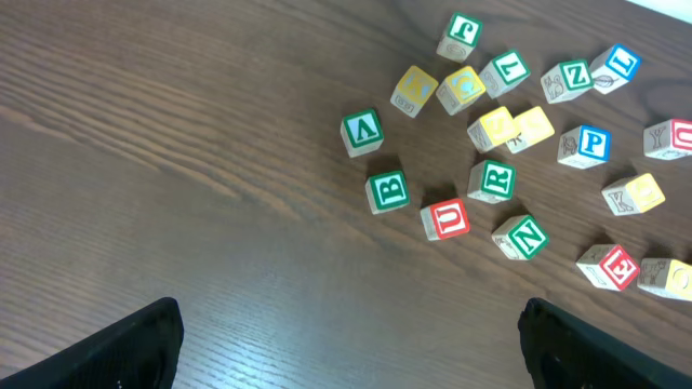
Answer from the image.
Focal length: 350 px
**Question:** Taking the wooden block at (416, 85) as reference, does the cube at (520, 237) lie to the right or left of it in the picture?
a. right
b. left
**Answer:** a.

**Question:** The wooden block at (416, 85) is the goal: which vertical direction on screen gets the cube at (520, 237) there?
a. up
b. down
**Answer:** a.

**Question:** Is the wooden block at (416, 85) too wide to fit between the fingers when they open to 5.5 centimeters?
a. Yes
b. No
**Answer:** b.

